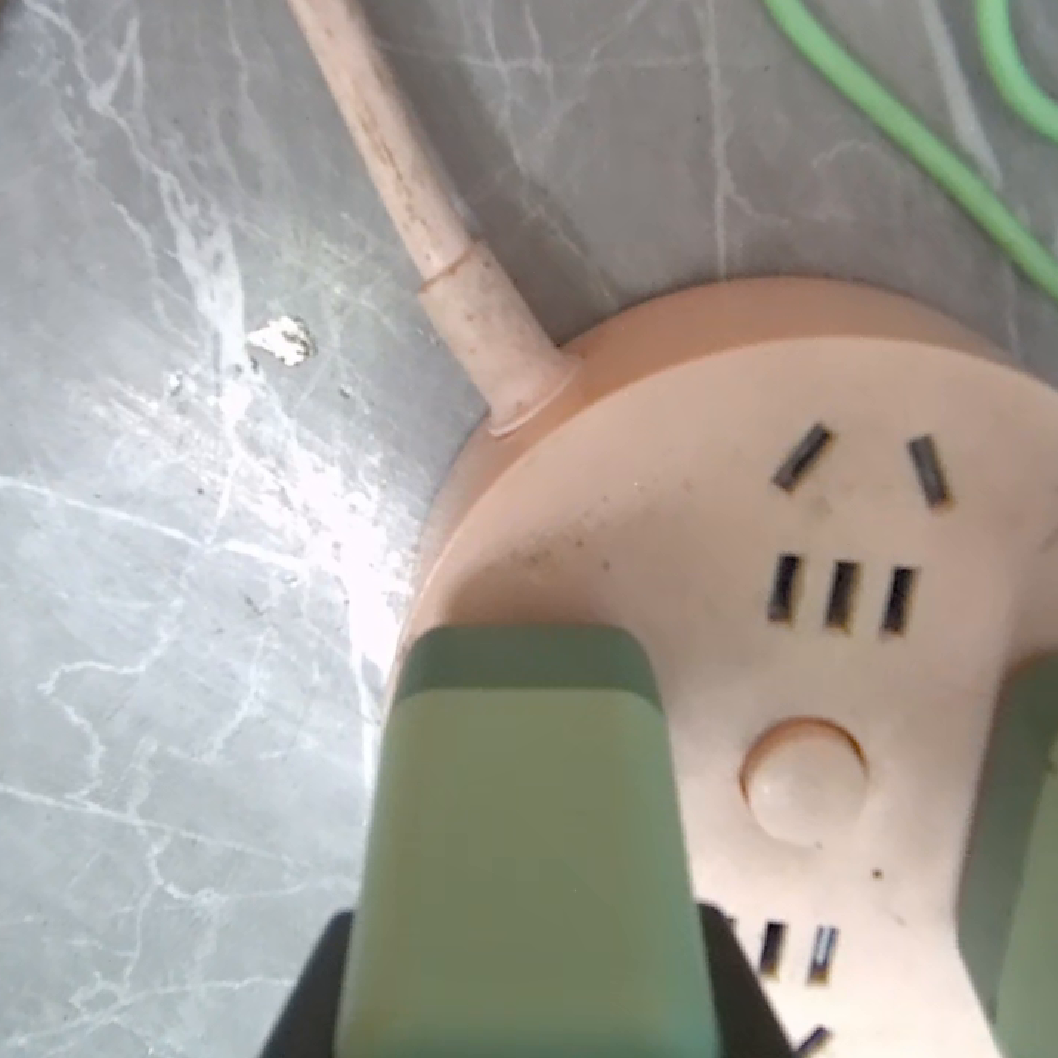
**Can you tell how far the round button at column 804, row 773 is from the camera? In inches, please. Round it.**
4 inches

**Is the round button at column 804, row 773's width bigger than 0.93 inches? (yes/no)**
No

